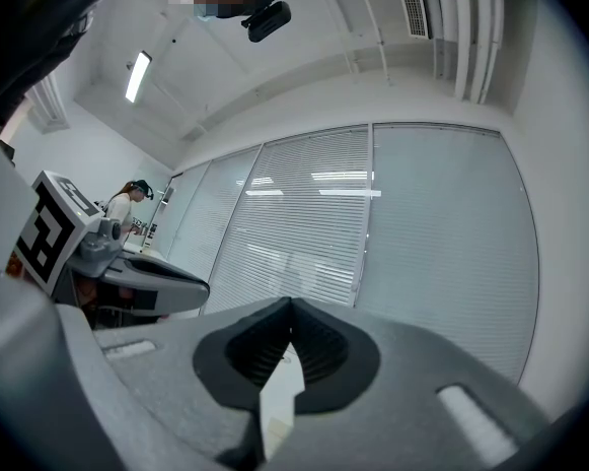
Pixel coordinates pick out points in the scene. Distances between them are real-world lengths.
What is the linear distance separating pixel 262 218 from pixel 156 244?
2.23m

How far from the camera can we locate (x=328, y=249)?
0.85 metres

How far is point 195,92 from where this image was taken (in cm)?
170.5

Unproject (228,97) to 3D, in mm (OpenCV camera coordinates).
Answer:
(-1078, -2261, 1843)

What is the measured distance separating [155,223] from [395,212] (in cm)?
388.0

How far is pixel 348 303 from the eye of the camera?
70.9 centimetres

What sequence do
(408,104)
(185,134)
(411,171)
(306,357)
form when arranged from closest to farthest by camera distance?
(306,357), (411,171), (408,104), (185,134)

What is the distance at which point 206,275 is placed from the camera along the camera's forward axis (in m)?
1.21

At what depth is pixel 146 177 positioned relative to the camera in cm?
238.3

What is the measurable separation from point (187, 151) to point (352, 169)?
13.109 ft

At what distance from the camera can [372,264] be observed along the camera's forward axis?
0.73m

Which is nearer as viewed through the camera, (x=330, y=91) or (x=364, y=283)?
(x=364, y=283)

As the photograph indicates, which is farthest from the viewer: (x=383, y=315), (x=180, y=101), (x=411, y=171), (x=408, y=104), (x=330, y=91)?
(x=180, y=101)

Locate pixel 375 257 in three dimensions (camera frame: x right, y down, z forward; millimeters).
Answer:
(413, 115, 737)

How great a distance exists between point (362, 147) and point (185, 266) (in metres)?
1.98

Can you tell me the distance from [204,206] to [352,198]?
159.4cm

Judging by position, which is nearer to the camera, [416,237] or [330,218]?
[416,237]

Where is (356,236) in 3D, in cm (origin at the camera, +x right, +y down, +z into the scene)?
(33.8, 0.5, 81.2)

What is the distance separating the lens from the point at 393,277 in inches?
26.35

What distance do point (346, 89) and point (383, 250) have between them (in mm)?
1737

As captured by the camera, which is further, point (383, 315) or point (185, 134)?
point (185, 134)

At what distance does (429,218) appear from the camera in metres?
0.66

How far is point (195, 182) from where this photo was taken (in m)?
2.03
